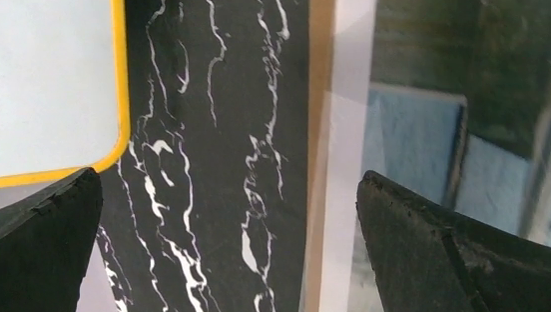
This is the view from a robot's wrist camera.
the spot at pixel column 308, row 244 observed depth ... 8.6 in
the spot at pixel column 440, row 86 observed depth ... 6.1 in
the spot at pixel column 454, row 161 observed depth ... 6.4 in
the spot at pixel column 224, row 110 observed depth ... 8.3 in
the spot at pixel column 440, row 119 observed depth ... 6.3 in
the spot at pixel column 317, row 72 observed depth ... 6.9 in
